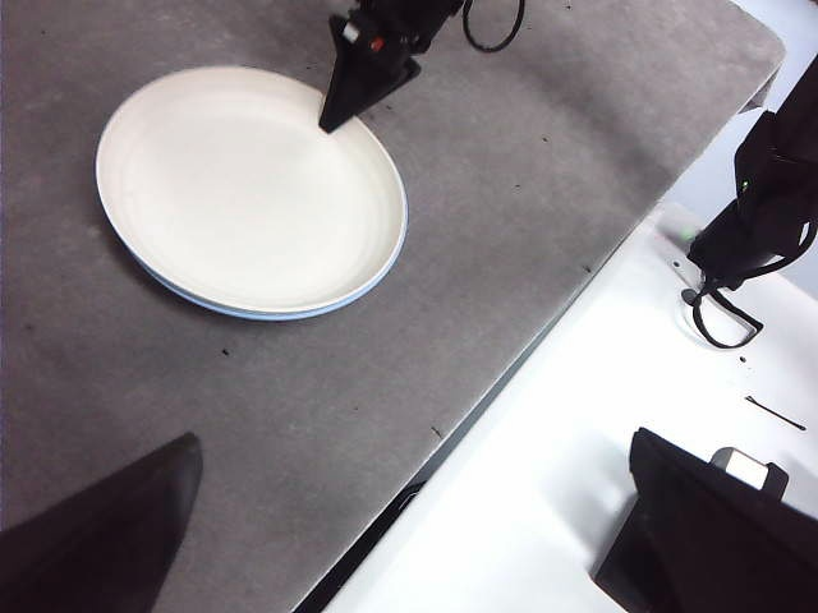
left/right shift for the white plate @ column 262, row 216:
Left 12.1 centimetres.
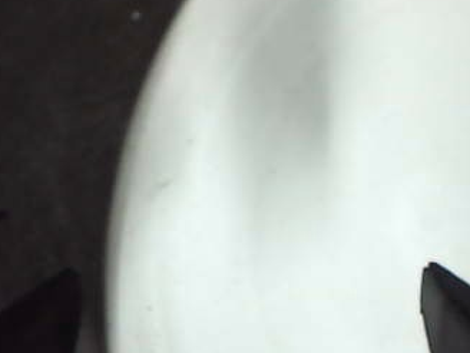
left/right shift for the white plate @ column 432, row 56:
Right 4.8 centimetres.
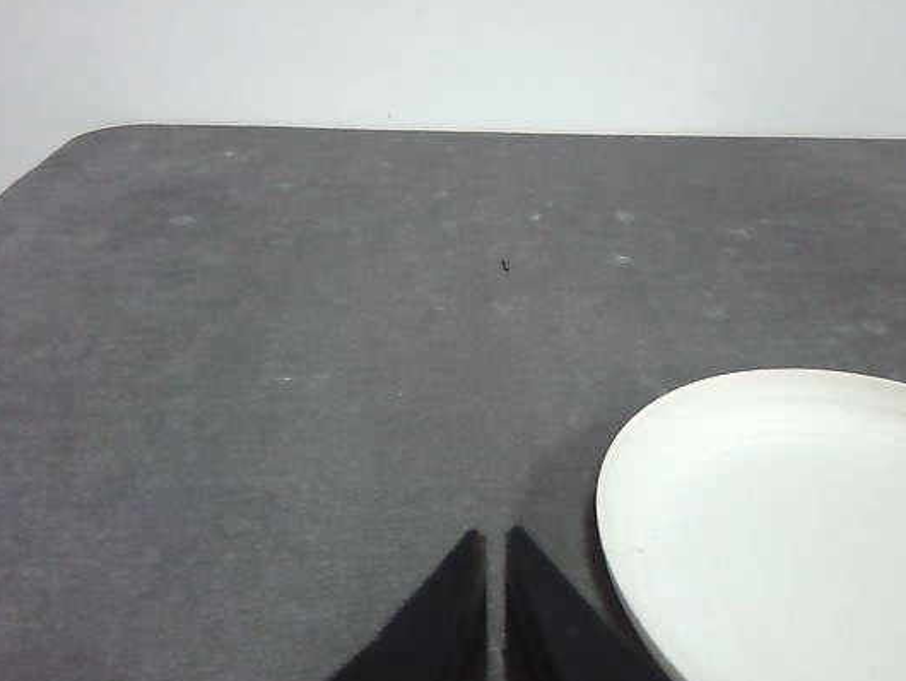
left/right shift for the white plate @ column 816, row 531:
Right 12.0 centimetres.
